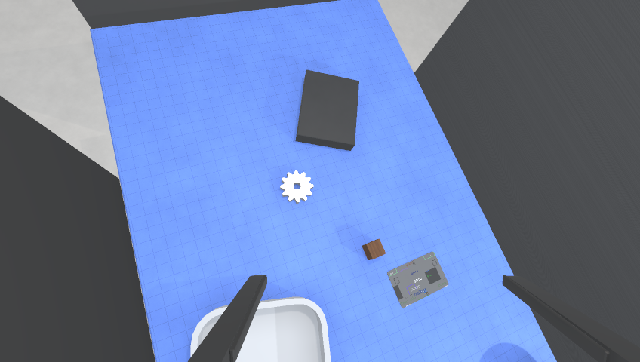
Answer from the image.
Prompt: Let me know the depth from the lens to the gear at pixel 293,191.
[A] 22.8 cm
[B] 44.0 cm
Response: B

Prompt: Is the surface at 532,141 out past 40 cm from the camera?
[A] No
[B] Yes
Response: B

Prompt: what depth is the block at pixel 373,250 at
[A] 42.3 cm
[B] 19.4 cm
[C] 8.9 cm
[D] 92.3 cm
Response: A

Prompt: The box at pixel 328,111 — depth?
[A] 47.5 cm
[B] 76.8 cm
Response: A

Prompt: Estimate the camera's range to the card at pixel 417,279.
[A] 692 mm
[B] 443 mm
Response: B

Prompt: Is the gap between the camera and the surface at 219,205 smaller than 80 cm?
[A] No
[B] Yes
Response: B

